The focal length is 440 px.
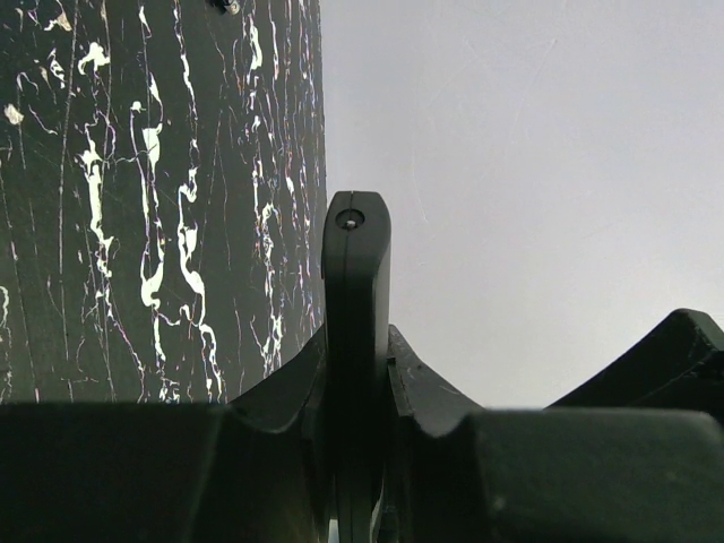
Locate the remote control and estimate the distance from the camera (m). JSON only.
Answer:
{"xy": [355, 272], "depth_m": 0.078}

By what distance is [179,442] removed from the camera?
1.31 inches

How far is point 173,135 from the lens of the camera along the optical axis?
251 mm

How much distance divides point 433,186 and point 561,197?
196 millimetres

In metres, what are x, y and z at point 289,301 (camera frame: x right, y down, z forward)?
(-0.080, 0.028, 0.474)

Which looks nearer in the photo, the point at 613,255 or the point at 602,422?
the point at 602,422

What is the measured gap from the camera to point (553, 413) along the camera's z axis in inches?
1.35

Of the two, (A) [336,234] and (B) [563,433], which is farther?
(A) [336,234]

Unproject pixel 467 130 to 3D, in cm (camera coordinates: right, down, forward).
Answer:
(15.9, -22.2, 67.2)

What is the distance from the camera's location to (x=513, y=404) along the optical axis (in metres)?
0.751

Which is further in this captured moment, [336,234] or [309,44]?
[309,44]

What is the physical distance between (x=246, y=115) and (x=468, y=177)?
0.422 metres

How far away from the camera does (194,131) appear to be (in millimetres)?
272

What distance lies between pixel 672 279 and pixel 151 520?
0.815 m

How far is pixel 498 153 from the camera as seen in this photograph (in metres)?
0.674

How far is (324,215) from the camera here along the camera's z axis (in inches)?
24.83

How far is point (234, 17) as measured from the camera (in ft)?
1.077

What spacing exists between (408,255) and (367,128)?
8.28 inches
